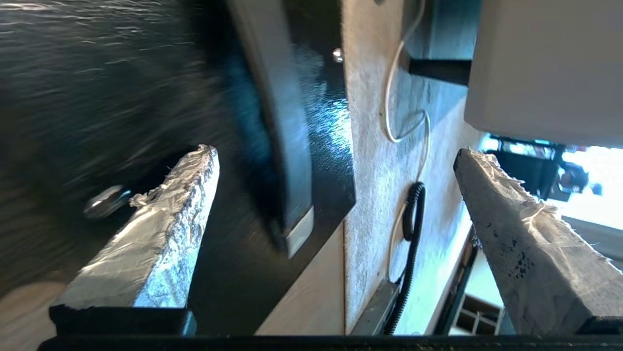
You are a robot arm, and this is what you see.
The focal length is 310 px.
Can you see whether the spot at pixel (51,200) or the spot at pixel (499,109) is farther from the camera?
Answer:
The spot at pixel (499,109), by depth.
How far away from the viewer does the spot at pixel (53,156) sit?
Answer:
I'd say 18.3cm.
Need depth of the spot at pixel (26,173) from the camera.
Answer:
Its depth is about 17.6cm.
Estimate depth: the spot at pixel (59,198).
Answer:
Maybe 19.2cm.
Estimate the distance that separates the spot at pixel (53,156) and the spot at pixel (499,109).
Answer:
My estimate is 61.2cm.
